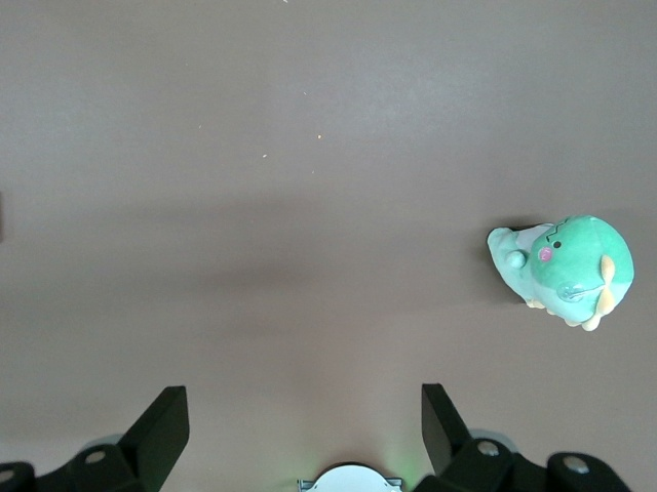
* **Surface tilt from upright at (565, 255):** 40°
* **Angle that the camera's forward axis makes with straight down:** 15°
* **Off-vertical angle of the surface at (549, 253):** 21°
